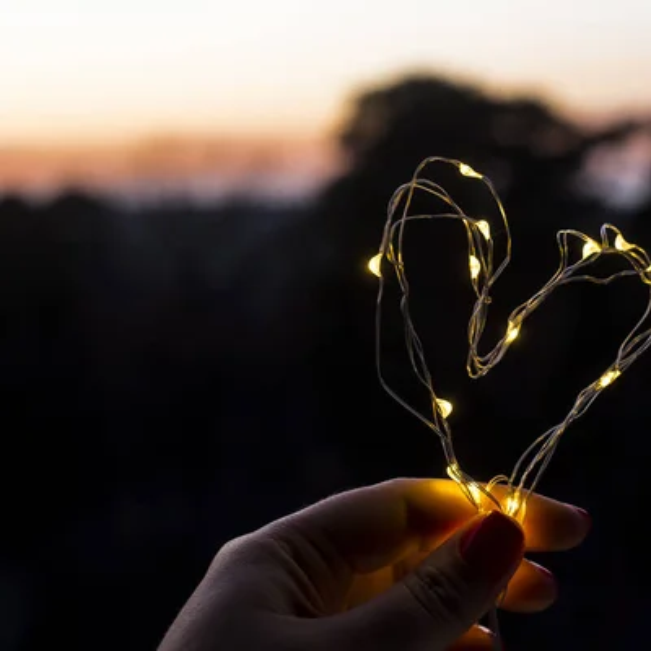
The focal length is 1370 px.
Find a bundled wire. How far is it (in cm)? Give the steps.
Location: (476, 329)
Opposite edges: (469, 166), (521, 515)
Size in the image = sqrt((521 - 469)^2 + (515 - 166)^2) = 353 px
Actual size ≈ 9.8 cm
Distance from the camera = focal length * actual size / size in the image = 1370 * 9.8 / 353 = 38.0 cm
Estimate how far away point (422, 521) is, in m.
0.36
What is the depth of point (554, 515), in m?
0.37
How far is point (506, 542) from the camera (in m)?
0.34
